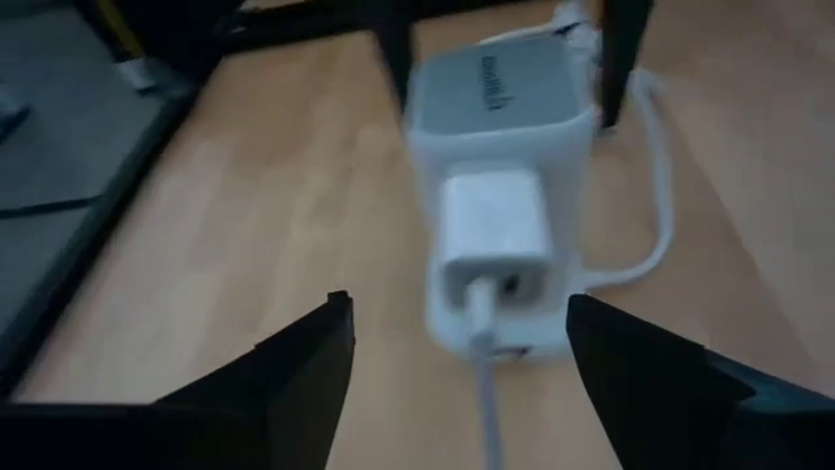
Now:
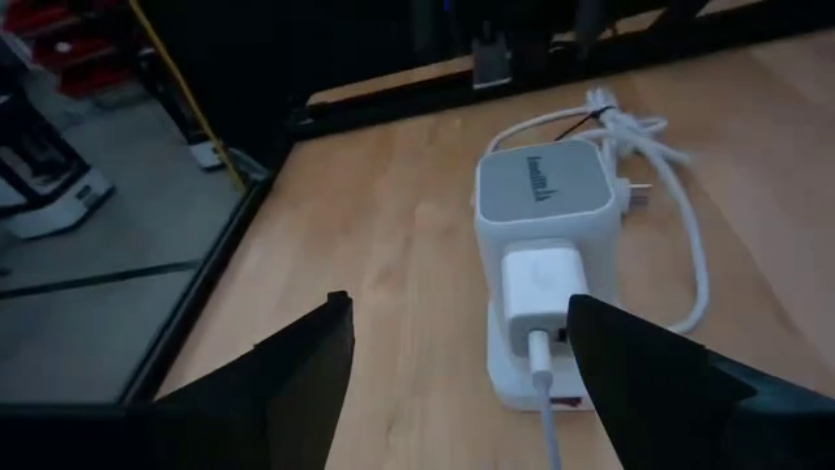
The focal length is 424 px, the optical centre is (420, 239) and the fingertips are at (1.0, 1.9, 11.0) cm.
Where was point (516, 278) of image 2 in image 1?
[459, 209]
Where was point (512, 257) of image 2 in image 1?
[455, 182]
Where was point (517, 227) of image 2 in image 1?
[463, 144]
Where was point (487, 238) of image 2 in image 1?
[425, 156]
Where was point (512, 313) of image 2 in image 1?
[452, 254]
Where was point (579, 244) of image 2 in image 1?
[540, 167]
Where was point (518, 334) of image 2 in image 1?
[457, 282]
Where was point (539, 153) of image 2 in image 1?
[496, 52]
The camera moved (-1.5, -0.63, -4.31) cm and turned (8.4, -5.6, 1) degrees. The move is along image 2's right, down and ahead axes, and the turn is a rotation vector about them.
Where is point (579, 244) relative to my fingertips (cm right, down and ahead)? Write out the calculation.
Match in image 1: (540, 167)
Lens distortion: small
Corrected for the turn = (540, 167) rotated by (-8.4, 5.6, -1) degrees = (583, 226)
Shift in y = 226 - 244 = -18 px
Pixels from centre = 226 - 239 = -13 px
Depth = (focal length × move down - pixels from centre × move ahead) / shift = (424 × (-0.63) - (-13) × (-4.31)) / (-18) = (-267.12 - 56.03) / (-18) = -323.15 / (-18) = 18.0 cm
Right of the camera = (x - centre x) × depth / focal length = (579 - 420) × 18.0 / 424 = 6.8 cm
Down from the camera = (y - centre y) × depth / focal length = (244 - 239) × 18.0 / 424 = 0.2 cm
From the fingertips = (right, down, depth) - fingertips = (6.8, 0.2, 18.0) - (1.0, 1.9, 11.0) = (5.8, -1.7, 7.0) cm
Would closing now pinch that exact spot? no
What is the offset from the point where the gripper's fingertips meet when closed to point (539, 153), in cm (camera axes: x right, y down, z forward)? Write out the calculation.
Match in image 1: (496, 52)
Lens distortion: small
Corrected for the turn = (496, 52) rotated by (-8.4, 5.6, -1) degrees = (532, 118)
Shift in y = 118 - 153 = -35 px
Pixels from centre = 118 - 239 = -121 px
Depth = (focal length × move down - pixels from centre × move ahead) / shift = (424 × (-0.63) - (-121) × (-4.31)) / (-35) = (-267.12 - 521.51) / (-35) = -788.63 / (-35) = 22.5 cm
Right of the camera = (x - centre x) × depth / focal length = (539 - 420) × 22.5 / 424 = 6.3 cm
Down from the camera = (y - centre y) × depth / focal length = (153 - 239) × 22.5 / 424 = -4.6 cm
From the fingertips = (right, down, depth) - fingertips = (6.3, -4.6, 22.5) - (1.0, 1.9, 11.0) = (5.3, -6.5, 11.5) cm
Would closing now pinch that exact spot? no
